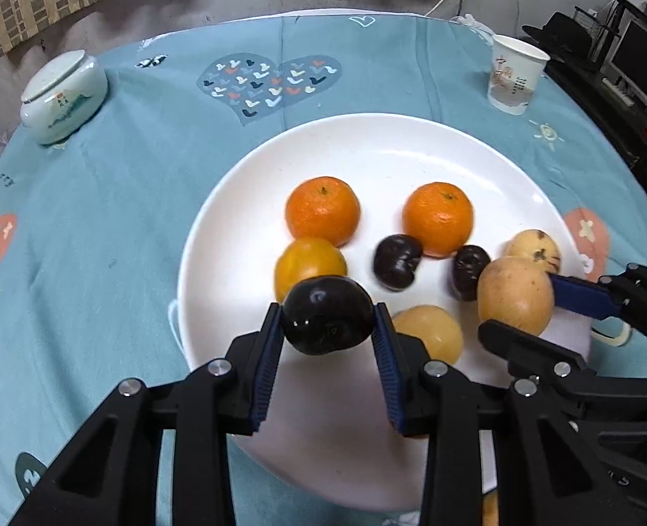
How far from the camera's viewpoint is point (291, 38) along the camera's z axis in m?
0.327

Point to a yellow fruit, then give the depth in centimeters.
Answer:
(309,263), 14.8 centimeters

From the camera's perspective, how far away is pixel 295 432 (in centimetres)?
13.4

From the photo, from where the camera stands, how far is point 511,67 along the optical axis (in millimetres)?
231

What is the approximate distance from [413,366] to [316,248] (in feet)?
0.267

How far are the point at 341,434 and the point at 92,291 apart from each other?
19.0 cm

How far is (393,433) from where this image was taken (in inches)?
5.56

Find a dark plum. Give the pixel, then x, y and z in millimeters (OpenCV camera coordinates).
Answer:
(329, 315), at (2, 20, 114)

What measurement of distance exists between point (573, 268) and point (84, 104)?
51.4 centimetres

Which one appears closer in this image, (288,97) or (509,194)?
(509,194)

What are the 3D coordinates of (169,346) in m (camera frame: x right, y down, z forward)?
(-0.093, 0.052, 0.164)

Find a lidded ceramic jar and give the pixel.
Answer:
(63, 99)

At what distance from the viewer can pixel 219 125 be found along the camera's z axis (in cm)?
24.9

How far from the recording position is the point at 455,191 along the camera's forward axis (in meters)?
0.168

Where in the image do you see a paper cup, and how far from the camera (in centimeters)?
(518, 74), 23.2 centimeters

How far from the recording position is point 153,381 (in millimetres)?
154

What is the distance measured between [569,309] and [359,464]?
5.31 inches

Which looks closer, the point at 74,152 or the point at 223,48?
the point at 74,152

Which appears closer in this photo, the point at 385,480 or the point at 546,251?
the point at 385,480

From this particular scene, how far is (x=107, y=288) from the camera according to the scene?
0.583ft

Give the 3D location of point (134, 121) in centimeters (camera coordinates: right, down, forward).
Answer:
(-20.5, -14.6, 25.6)

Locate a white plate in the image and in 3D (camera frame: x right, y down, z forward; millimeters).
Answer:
(426, 146), at (80, -89, 216)
